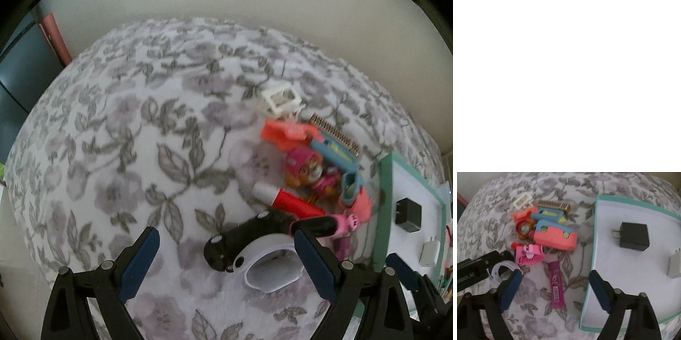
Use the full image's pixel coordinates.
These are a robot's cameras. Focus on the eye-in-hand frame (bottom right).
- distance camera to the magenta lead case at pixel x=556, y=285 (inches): 6.0
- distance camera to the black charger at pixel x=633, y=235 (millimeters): 122
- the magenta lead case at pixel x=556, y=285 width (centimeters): 1.9
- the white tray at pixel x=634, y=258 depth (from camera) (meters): 0.132
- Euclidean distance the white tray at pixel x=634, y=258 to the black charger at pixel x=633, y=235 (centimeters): 4.2
